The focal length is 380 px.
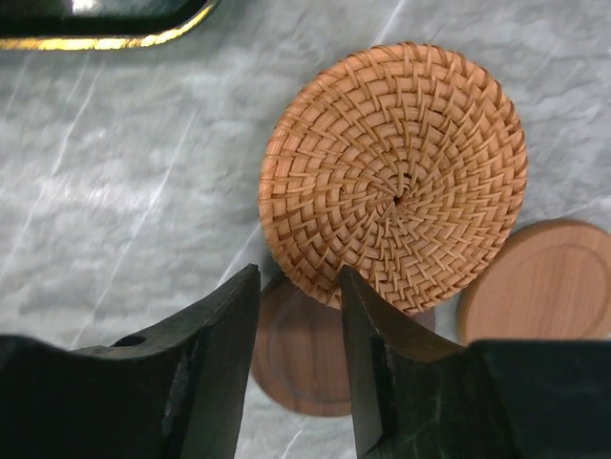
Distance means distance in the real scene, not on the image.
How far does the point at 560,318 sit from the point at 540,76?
0.119 metres

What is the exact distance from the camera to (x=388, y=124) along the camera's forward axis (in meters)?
0.136

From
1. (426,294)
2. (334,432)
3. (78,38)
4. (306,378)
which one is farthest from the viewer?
(334,432)

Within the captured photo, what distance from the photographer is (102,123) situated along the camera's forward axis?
0.130 meters

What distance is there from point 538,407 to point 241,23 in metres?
0.135

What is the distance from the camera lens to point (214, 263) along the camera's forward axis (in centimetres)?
15.5

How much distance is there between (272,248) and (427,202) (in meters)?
0.064

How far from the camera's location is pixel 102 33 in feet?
0.378

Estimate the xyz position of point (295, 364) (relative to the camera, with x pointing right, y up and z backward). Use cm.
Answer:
(-0.8, -6.3, -17.2)

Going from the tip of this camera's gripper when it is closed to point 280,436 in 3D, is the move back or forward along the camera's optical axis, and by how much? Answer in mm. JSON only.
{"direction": "forward", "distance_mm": 45}

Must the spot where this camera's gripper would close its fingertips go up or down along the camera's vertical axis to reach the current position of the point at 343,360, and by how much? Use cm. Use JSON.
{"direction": "down", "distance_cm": 4.4}

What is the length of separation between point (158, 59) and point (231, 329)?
3.66 inches

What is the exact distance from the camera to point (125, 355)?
60mm

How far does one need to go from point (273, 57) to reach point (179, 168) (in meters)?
0.053

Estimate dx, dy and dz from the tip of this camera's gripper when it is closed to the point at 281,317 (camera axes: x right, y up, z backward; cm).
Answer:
(-0.8, -2.1, -1.3)

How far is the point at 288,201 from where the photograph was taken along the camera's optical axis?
0.136 m

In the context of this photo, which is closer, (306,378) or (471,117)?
(471,117)

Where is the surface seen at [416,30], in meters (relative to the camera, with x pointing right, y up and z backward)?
(0.038, 0.072, -0.136)

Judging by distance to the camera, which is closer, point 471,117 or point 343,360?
point 471,117

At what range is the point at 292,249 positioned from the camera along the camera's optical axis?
0.141m

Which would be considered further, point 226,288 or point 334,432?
point 334,432

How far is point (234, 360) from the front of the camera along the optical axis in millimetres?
104

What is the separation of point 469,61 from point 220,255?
4.69 inches

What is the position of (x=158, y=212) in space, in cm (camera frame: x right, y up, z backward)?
(-5.9, 0.6, -14.4)

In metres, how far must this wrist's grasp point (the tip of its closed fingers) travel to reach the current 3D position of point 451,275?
0.063

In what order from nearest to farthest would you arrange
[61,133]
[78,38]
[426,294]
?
[78,38] → [61,133] → [426,294]

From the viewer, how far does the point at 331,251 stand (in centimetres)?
14.5
